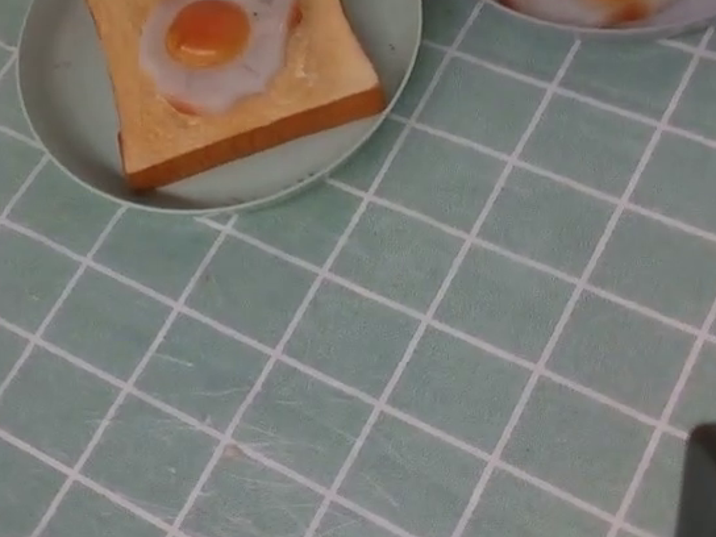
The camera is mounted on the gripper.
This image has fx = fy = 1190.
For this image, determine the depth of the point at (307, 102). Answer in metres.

0.508 m

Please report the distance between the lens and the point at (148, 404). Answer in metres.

0.483 m

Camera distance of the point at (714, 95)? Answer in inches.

20.0 in

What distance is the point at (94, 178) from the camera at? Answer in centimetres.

52.1 cm

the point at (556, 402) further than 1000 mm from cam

no

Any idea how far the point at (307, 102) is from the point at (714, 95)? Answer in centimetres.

17.0 cm

